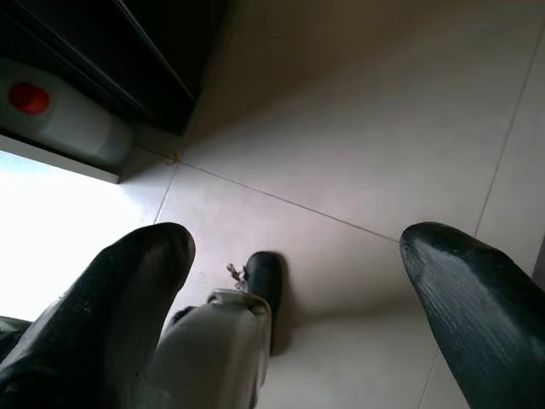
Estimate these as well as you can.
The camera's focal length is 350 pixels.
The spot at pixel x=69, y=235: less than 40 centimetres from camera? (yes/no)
no
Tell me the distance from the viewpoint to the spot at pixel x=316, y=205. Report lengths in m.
The estimated depth of the spot at pixel x=316, y=205 from the camera is 0.669 metres.
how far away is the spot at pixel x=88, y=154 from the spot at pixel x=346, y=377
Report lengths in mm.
The distance from the spot at pixel x=346, y=377 to the spot at pixel x=88, y=154 is 612 millimetres.
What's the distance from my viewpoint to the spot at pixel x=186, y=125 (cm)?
The distance from the camera to the spot at pixel x=186, y=125 is 70.3 centimetres.
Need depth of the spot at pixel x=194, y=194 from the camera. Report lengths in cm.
The spot at pixel x=194, y=194 sits 69.3 centimetres from the camera.
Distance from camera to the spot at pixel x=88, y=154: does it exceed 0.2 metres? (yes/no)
yes
